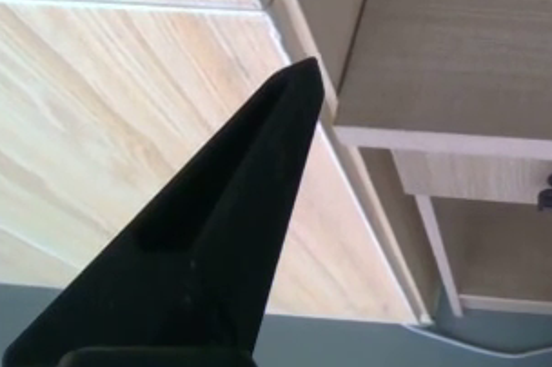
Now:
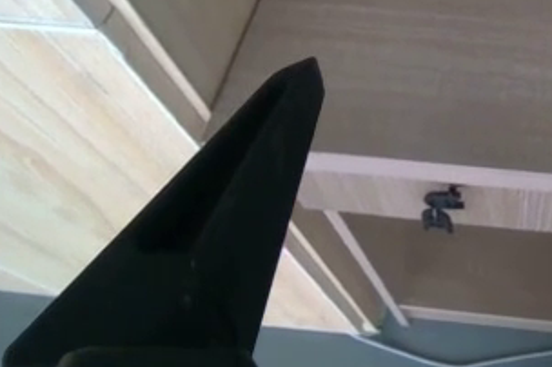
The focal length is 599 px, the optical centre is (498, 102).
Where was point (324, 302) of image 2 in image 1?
[393, 291]
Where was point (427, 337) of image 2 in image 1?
[482, 326]
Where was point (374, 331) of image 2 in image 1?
[429, 322]
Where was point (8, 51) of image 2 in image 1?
[163, 36]
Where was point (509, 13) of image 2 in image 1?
out of view
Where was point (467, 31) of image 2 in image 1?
out of view
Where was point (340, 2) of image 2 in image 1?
out of view
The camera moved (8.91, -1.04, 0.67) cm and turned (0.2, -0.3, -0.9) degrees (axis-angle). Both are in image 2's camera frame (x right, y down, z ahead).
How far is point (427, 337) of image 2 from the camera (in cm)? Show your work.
Same point in image 1: (482, 326)
Lens distortion: small
Corrected for the turn = (482, 326) rotated by (-0.2, 0.3, 0.9) degrees = (482, 328)
Shift in x = 482 - 427 = 55 px
Pixels from centre = 482 - 498 = -16 px
Depth = (focal length * move right - pixels from centre * move ahead) / shift = (599 * 8.91 - (-16) * 0.67) / 55 = (5337.09 - (-10.72)) / 55 = 5347.81 / 55 = 97.2 cm
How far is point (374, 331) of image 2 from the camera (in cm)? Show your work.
Same point in image 1: (429, 322)
Lens distortion: small
Corrected for the turn = (429, 322) rotated by (-0.2, 0.3, 0.9) degrees = (429, 323)
Shift in x = 429 - 374 = 55 px
Pixels from centre = 429 - 498 = -69 px
Depth = (focal length * move right - pixels from centre * move ahead) / shift = (599 * 8.91 - (-69) * 0.67) / 55 = (5337.09 - (-46.23)) / 55 = 5383.32 / 55 = 97.9 cm
